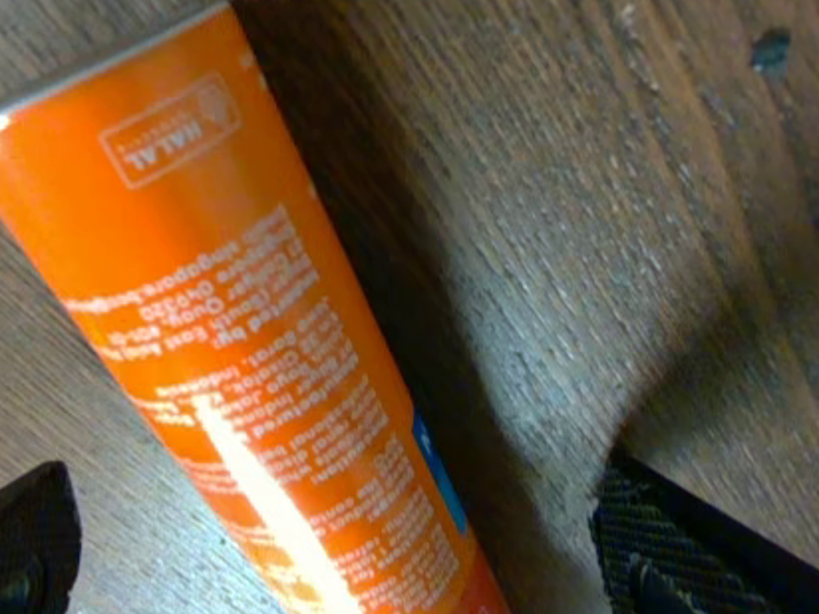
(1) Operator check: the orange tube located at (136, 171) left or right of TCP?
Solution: left
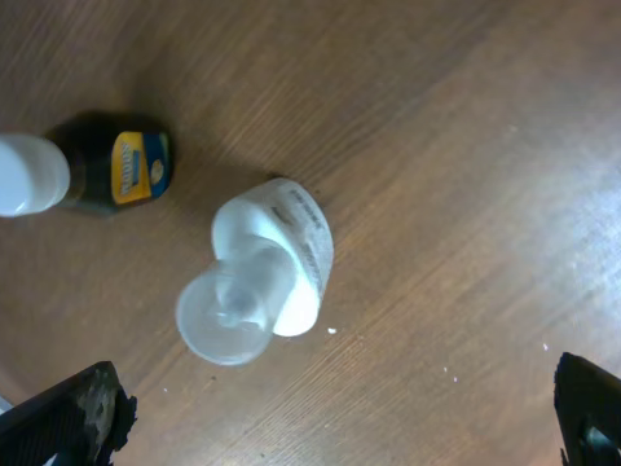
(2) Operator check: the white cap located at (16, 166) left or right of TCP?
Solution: left
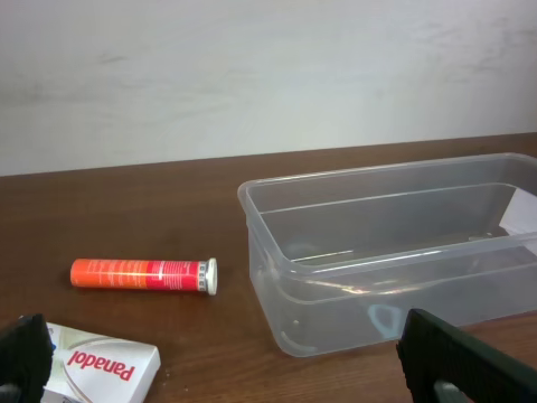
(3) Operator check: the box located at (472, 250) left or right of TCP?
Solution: right
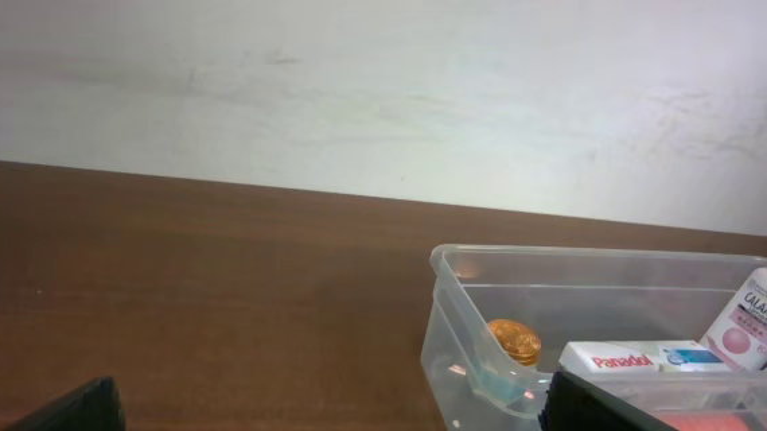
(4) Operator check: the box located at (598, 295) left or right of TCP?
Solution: right
